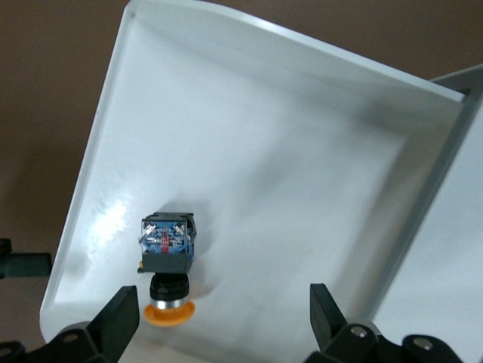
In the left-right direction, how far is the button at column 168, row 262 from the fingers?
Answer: Left: 45 mm.
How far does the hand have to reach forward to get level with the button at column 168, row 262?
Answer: Roughly 56 mm.
